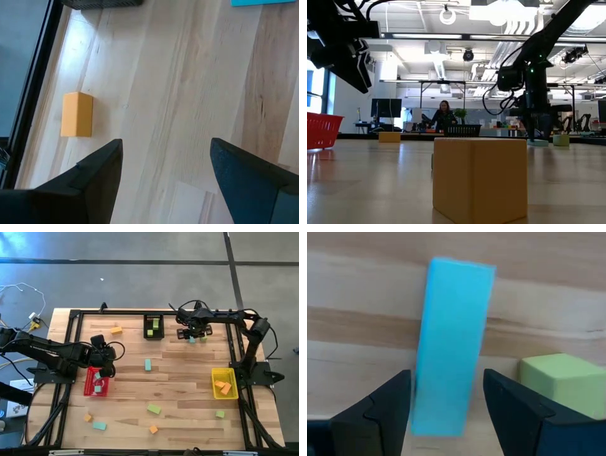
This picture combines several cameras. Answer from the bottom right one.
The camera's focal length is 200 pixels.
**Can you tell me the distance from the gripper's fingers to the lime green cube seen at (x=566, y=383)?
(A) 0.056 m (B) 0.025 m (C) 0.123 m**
A

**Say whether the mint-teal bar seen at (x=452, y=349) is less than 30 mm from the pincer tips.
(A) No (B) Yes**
B

